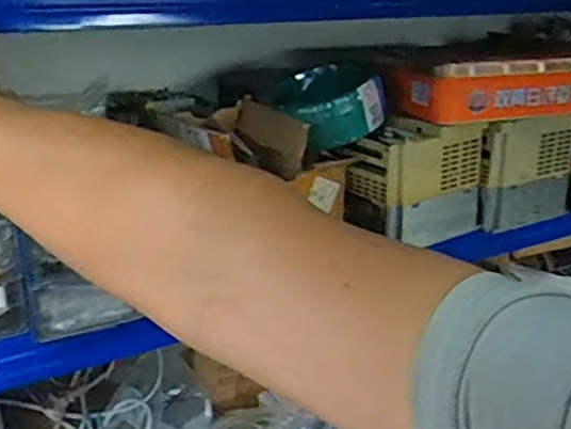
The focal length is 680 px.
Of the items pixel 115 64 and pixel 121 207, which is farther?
pixel 115 64

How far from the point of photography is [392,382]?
0.257m

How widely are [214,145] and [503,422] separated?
45.5 cm

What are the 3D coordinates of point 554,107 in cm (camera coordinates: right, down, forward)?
(32.6, -13.0, 82.0)

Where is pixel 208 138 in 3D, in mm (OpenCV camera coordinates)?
(-73, -72, 644)

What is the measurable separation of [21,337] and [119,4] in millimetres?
296

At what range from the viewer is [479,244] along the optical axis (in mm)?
880

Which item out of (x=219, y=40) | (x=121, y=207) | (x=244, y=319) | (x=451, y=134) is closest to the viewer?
(x=244, y=319)

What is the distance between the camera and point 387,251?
0.966 feet

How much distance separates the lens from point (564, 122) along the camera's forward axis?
0.844m

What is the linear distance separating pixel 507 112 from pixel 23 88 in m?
0.794

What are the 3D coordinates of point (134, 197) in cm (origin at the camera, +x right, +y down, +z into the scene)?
(-7.0, -0.8, 31.8)

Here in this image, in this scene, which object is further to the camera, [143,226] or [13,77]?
[13,77]

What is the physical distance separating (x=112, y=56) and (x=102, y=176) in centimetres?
83.4

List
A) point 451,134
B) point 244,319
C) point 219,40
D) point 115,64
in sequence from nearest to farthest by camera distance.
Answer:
1. point 244,319
2. point 451,134
3. point 219,40
4. point 115,64

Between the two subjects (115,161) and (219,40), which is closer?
(115,161)

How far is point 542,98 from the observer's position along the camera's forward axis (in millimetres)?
806

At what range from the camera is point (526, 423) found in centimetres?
22.4

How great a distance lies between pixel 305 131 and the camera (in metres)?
0.672

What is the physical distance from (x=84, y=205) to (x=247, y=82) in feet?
2.386

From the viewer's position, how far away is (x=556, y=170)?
0.873m

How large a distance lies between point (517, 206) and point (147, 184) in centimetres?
64.4

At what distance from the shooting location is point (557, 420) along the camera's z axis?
0.219 metres
